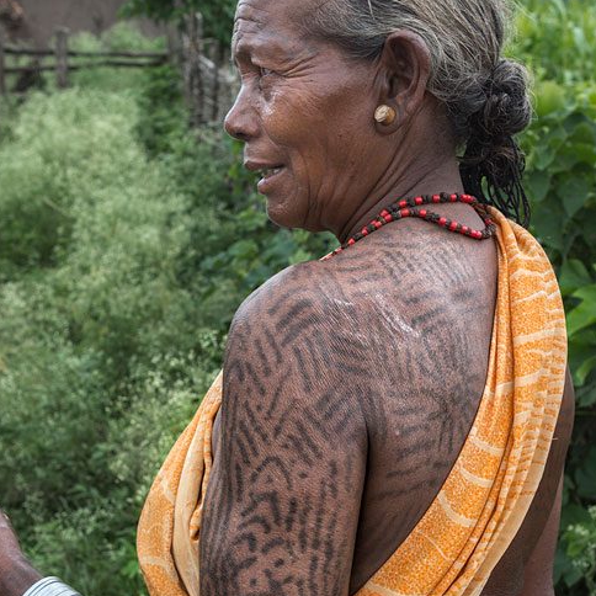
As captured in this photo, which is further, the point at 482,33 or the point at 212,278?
the point at 212,278

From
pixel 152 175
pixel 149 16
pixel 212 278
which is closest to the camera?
pixel 212 278

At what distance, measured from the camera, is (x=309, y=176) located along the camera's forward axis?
4.66 ft

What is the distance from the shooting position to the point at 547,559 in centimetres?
172

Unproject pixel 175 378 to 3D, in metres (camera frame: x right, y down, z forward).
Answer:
(-0.67, 0.44, 5.44)

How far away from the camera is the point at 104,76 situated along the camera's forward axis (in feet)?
51.8

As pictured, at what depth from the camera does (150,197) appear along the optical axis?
326 inches

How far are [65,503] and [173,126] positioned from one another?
7790mm

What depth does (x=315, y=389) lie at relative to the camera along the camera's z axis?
44.1 inches

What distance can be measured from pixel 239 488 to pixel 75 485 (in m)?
3.85

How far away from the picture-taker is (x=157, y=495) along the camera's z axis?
4.62ft

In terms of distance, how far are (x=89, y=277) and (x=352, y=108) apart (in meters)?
5.34

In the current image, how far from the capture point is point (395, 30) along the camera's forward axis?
52.6 inches

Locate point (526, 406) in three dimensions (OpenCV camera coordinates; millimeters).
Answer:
(295, 141, 1279)

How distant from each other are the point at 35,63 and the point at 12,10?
7980 millimetres

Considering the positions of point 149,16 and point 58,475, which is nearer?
point 58,475

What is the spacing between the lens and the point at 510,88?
151 cm

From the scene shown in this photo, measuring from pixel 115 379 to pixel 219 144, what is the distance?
11.3 feet

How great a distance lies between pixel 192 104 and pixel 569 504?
957 cm

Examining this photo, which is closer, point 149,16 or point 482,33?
point 482,33

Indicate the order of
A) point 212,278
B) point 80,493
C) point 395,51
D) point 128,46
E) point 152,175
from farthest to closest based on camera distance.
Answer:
point 128,46 > point 152,175 > point 212,278 > point 80,493 > point 395,51

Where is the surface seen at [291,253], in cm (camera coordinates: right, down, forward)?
(-3, -23, 520)

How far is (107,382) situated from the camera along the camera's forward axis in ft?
18.3
